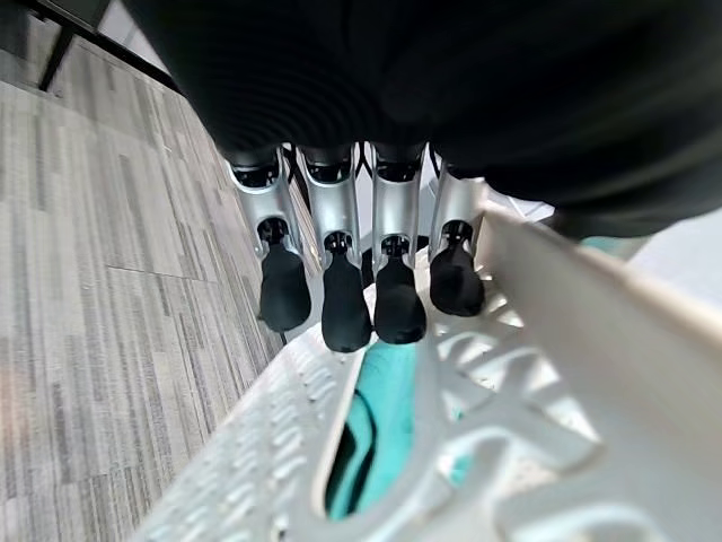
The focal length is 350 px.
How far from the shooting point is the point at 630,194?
0.06 meters

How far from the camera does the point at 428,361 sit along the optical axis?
127 mm

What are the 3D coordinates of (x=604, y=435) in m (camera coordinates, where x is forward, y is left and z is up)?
(0.075, -0.050, -0.030)

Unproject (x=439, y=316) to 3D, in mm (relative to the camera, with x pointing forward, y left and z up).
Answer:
(131, -26, -9)

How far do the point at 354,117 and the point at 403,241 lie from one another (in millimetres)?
56

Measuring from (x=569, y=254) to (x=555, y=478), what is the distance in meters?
0.05

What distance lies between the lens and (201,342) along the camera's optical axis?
0.94 meters

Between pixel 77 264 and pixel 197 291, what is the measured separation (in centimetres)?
28.5

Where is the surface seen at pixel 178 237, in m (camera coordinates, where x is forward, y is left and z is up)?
(1.070, 0.577, 0.165)

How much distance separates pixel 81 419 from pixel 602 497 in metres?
0.85

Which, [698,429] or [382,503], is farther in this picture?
[382,503]

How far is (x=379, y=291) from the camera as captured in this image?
11.1cm

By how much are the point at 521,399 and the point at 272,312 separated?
0.08 meters

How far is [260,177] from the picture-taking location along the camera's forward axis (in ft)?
0.34

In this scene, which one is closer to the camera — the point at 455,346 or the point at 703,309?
the point at 703,309

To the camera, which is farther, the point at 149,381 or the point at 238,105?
the point at 149,381

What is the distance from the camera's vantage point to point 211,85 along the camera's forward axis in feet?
0.20

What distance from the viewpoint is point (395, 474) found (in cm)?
12.0

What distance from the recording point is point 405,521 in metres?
0.10

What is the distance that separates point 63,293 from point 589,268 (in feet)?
3.14

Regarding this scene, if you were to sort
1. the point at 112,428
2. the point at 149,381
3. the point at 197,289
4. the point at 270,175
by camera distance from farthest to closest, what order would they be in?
the point at 197,289, the point at 149,381, the point at 112,428, the point at 270,175

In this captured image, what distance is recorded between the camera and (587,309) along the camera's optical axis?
0.08 meters

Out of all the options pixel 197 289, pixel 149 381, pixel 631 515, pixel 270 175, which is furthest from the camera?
pixel 197 289
